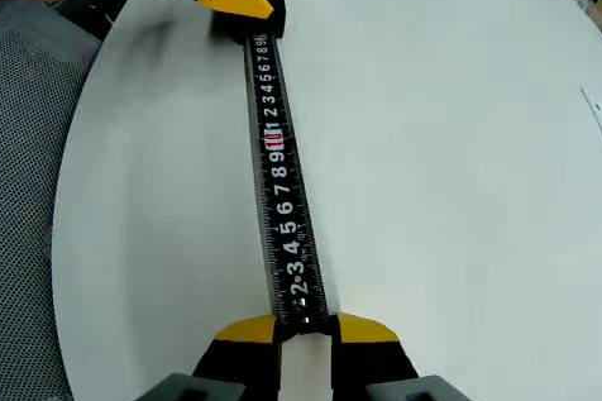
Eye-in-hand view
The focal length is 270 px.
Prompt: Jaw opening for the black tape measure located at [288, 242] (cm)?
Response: 2 cm.

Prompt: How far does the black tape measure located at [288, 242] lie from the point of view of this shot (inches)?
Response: 5 in.

